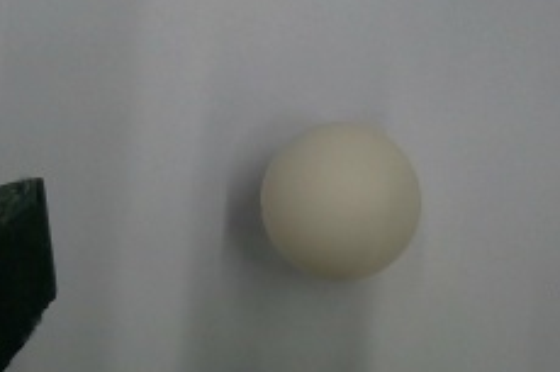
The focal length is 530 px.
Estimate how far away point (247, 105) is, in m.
0.16
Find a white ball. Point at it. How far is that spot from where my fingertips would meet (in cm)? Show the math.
Where the fingertips would meet: pixel (308, 198), depth ≈ 11.4 cm
White ball: pixel (342, 200), depth ≈ 12.2 cm
Ahead = object depth − fingertip depth = 12.2 − 11.4 = 0.8 cm
Right of the fingertips ≈ 0.9 cm
Down from the fingertips ≈ 0.1 cm
Total distance = √(ahead² + right² + down²) = √(0.8² + 0.9² + 0.1²) = 1.2 cm
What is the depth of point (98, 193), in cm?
16.1
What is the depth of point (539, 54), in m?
0.17
